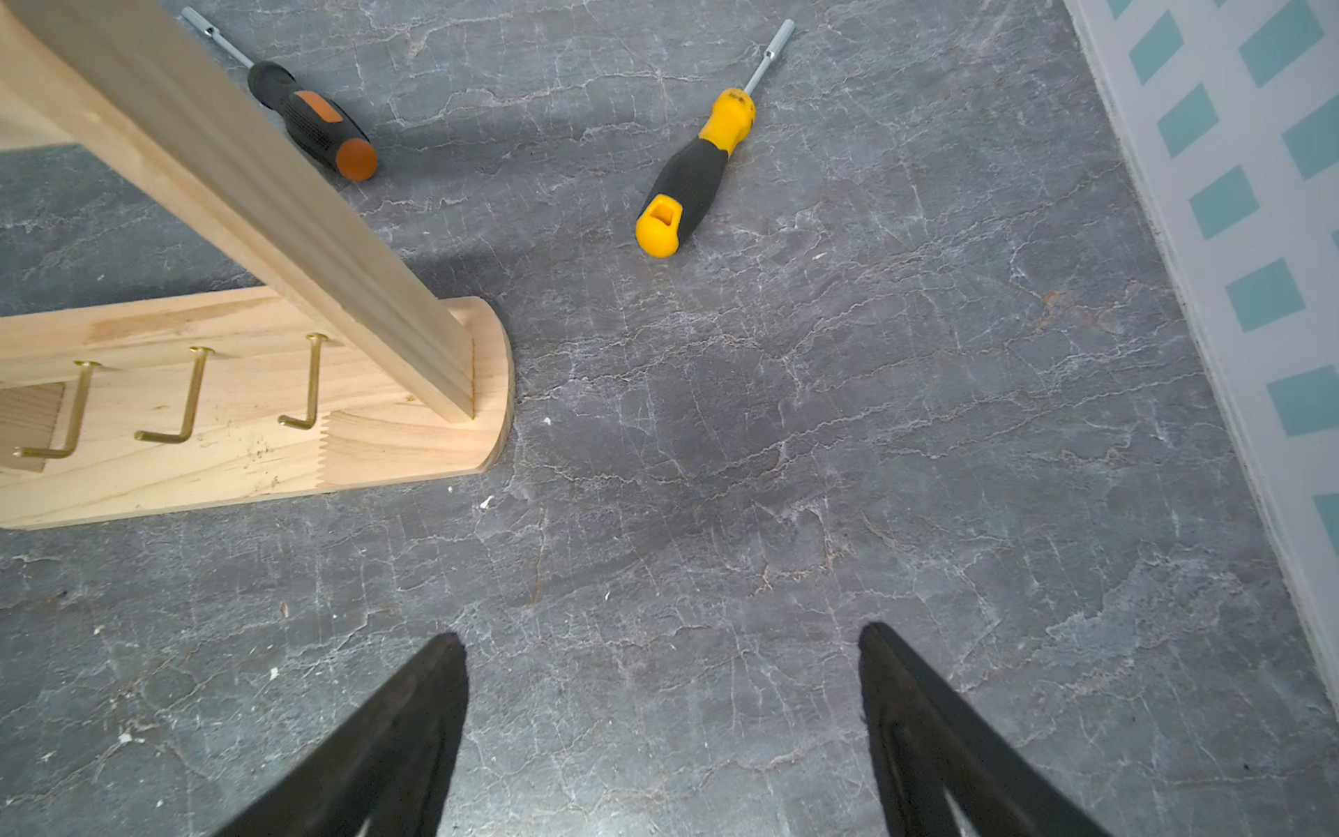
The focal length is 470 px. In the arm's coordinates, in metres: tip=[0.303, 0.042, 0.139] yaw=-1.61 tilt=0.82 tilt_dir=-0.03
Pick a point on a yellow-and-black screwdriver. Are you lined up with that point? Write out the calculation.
Yellow-and-black screwdriver: pixel (681, 196)
Going straight down, the gripper lands at: (664, 627)
Offset right in the picture ≈ 0.009 m
Offset up in the picture ≈ 0.205 m
Picture right, in the arm's axes = (cos(yaw), sin(yaw)) = (cos(-1.61), sin(-1.61)) = (-0.039, -0.999)
Picture up, in the arm's axes = (-sin(yaw), cos(yaw)) = (0.999, -0.039)
Move = offset right · picture right + offset up · picture up = 0.009 · (-0.039, -0.999) + 0.205 · (0.999, -0.039) = (0.204, -0.017) m
New position = tip + move = (0.303, 0.042) + (0.204, -0.017) = (0.507, 0.025) m
Length of the move = √(0.204² + (-0.017)²) = 0.205 m
Lined up (within 0.02 m)? 0.205 ≥ 0.02, so no
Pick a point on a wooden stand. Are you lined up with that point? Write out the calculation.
Wooden stand: pixel (109, 79)
Going straight down, the gripper lands at: (664, 627)
Offset right in the picture ≈ -0.099 m
Offset up in the picture ≈ 0.094 m
Picture right, in the arm's axes = (cos(yaw), sin(yaw)) = (cos(-1.61), sin(-1.61)) = (-0.039, -0.999)
Picture up, in the arm's axes = (-sin(yaw), cos(yaw)) = (0.999, -0.039)
Move = offset right · picture right + offset up · picture up = -0.099 · (-0.039, -0.999) + 0.094 · (0.999, -0.039) = (0.098, 0.095) m
New position = tip + move = (0.303, 0.042) + (0.098, 0.095) = (0.401, 0.137) m
Length of the move = √(0.098² + 0.095²) = 0.136 m
Lined up (within 0.02 m)? 0.136 ≥ 0.02, so no
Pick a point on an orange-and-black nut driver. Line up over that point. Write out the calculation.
Orange-and-black nut driver: pixel (328, 134)
Going straight down, the gripper lands at: (664, 627)
Offset right in the picture ≈ -0.195 m
Offset up in the picture ≈ 0.244 m
Picture right, in the arm's axes = (cos(yaw), sin(yaw)) = (cos(-1.61), sin(-1.61)) = (-0.039, -0.999)
Picture up, in the arm's axes = (-sin(yaw), cos(yaw)) = (0.999, -0.039)
Move = offset right · picture right + offset up · picture up = -0.195 · (-0.039, -0.999) + 0.244 · (0.999, -0.039) = (0.251, 0.185) m
New position = tip + move = (0.303, 0.042) + (0.251, 0.185) = (0.554, 0.227) m
Length of the move = √(0.251² + 0.185²) = 0.312 m
Lined up before moving (within 0.02 m)? 0.312 ≥ 0.02, so no
